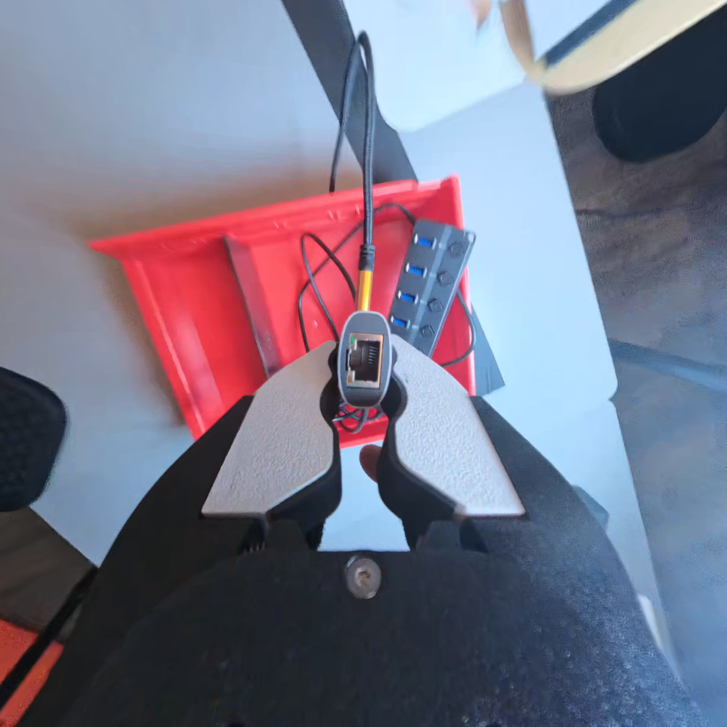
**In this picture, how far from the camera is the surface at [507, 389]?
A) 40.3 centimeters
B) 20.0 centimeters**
A)

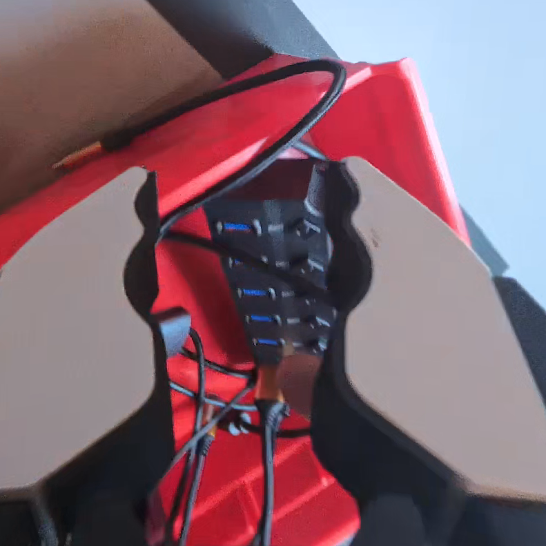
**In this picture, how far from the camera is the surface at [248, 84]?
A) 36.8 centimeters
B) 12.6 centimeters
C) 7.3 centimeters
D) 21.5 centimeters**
D)

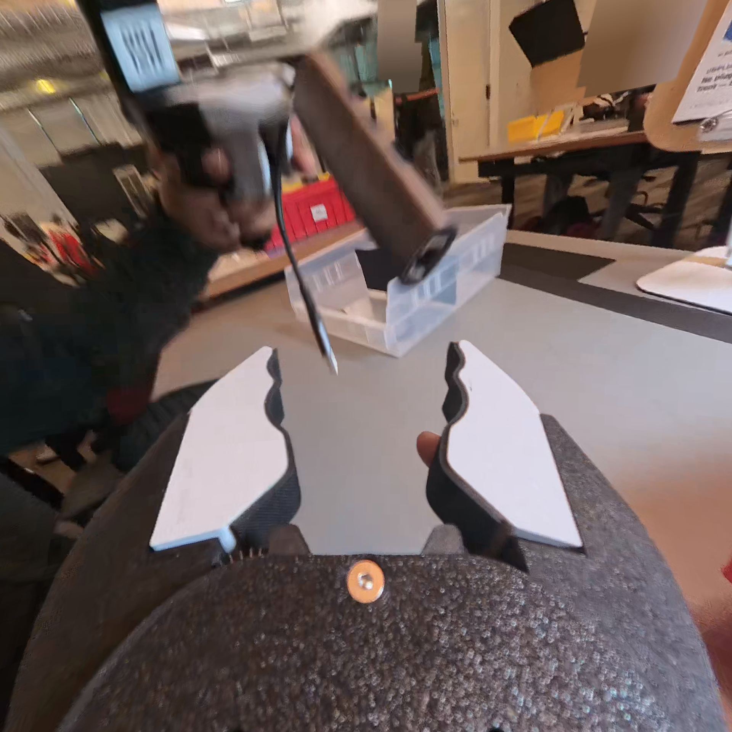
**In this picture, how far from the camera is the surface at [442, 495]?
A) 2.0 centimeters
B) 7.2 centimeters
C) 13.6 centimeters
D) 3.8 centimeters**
B)

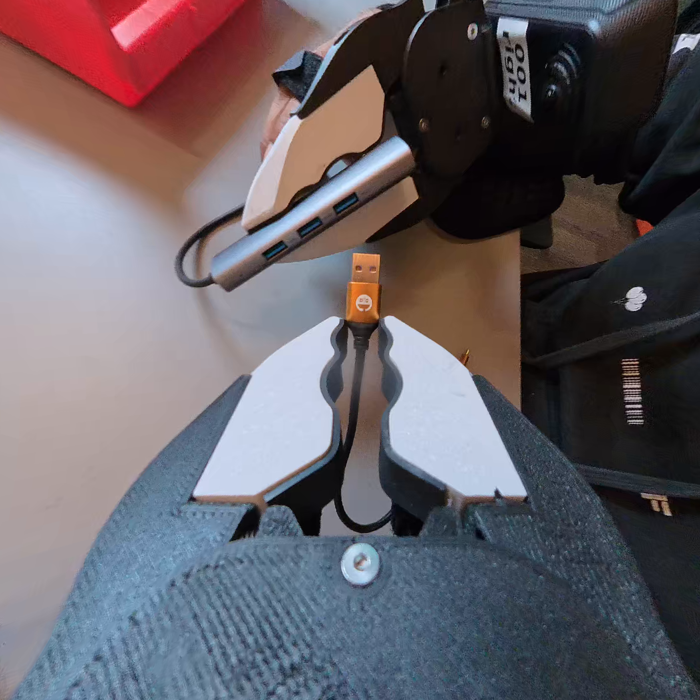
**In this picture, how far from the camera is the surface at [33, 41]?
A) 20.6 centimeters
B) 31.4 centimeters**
A)

